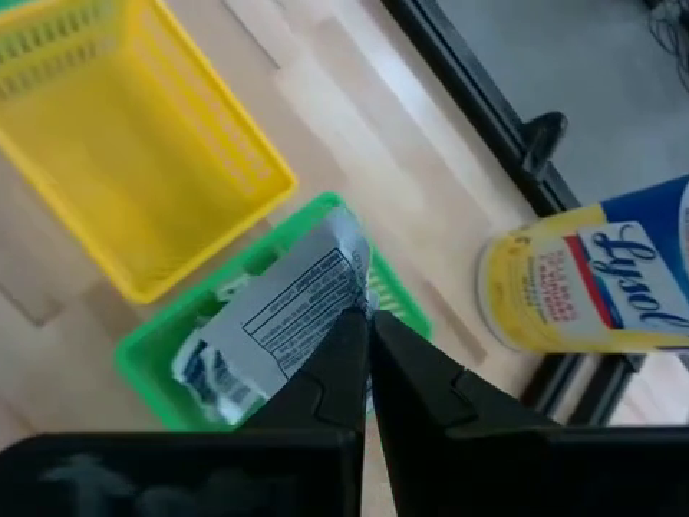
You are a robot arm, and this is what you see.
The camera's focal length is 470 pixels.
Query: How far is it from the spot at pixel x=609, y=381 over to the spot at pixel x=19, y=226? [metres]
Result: 0.471
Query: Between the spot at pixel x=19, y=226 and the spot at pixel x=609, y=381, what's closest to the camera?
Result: spot at pixel x=19, y=226
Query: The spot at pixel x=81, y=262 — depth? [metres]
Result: 0.265
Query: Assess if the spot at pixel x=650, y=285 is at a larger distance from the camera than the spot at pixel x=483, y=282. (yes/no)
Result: no
